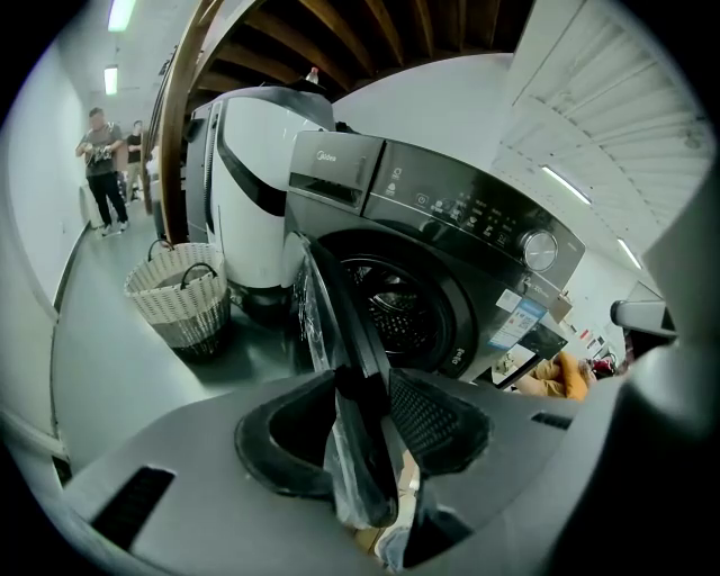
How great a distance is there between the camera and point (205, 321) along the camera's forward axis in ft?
1.649

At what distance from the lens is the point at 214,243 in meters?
0.608

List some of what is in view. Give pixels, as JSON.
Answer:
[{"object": "round silver dial", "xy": [541, 248]}]

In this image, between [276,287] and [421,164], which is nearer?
[421,164]

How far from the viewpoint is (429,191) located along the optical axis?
224mm

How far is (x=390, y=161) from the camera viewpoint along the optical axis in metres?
0.227

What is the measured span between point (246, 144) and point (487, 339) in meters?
0.874

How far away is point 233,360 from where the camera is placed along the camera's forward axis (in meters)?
0.641

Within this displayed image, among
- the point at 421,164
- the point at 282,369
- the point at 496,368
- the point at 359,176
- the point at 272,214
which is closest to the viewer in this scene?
the point at 421,164

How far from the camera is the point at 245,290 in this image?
2.387ft

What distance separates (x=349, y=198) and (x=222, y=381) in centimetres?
85.6

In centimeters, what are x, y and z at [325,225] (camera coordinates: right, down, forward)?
(-7.1, -12.3, 32.3)

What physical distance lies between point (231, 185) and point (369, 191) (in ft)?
1.873

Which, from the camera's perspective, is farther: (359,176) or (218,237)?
(218,237)

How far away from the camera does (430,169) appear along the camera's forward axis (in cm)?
21.0

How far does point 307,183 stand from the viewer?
0.997ft

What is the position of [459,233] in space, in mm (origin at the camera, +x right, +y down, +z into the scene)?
(149, -82, 230)

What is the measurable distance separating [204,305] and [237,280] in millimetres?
232
